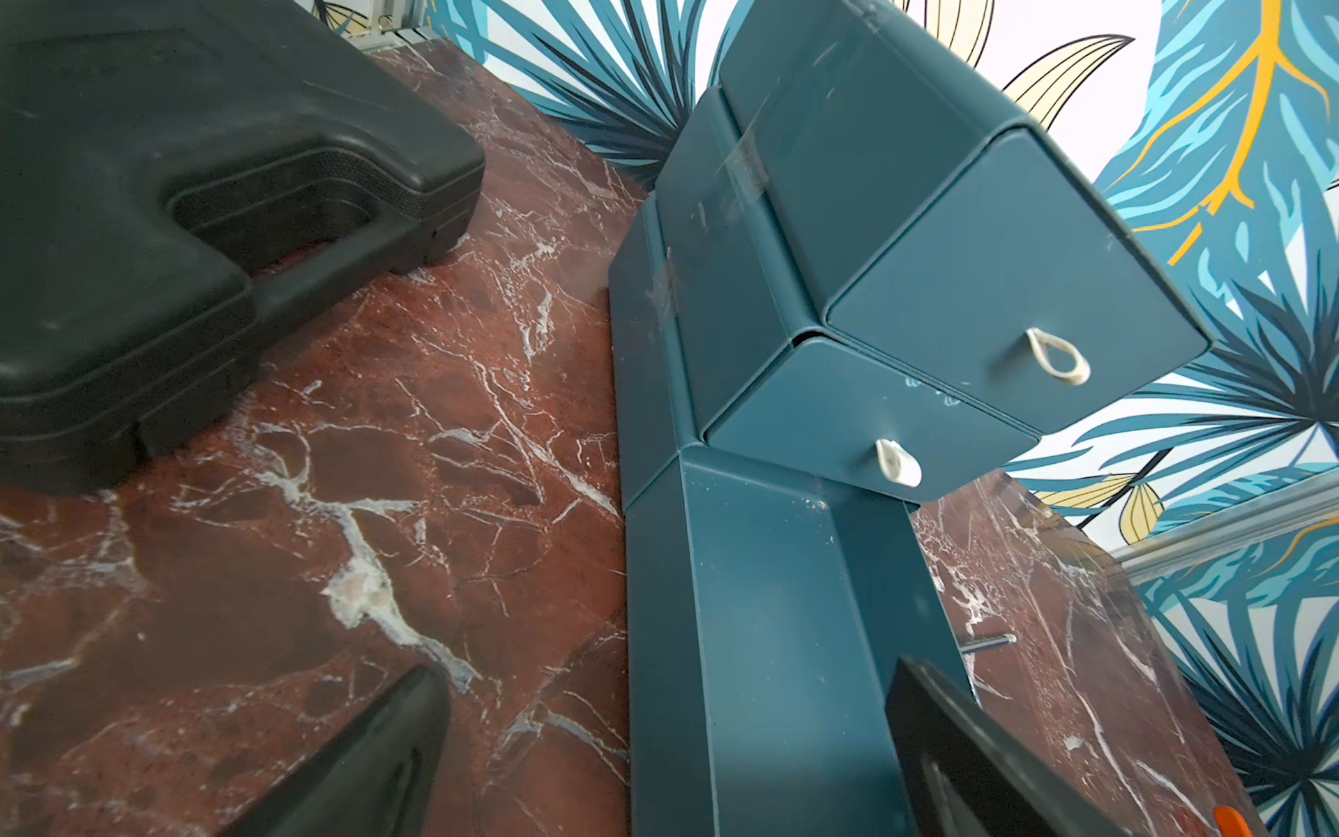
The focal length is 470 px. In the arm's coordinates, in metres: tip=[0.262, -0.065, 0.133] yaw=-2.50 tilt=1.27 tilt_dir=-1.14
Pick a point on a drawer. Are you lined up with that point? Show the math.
Drawer: at (1011, 259)
Where the gripper would land if it went straight down: (474, 765)
Offset right in the picture ≈ 0.081 m
Offset up in the picture ≈ 0.113 m
Picture right, in the arm's axes = (cos(yaw), sin(yaw)) = (cos(-2.50), sin(-2.50)) = (-0.801, -0.598)
Picture up, in the arm's axes = (-sin(yaw), cos(yaw)) = (0.598, -0.801)
Move = offset right * picture right + offset up * picture up = 0.081 * (-0.801, -0.598) + 0.113 * (0.598, -0.801) = (0.003, -0.139) m
New position = tip + move = (0.262, -0.065) + (0.003, -0.139) = (0.265, -0.204) m
Distance to move = sqrt(0.003^2 + (-0.139)^2) = 0.139 m
Lined up (within 0.02 m)? 0.139 >= 0.02, so no
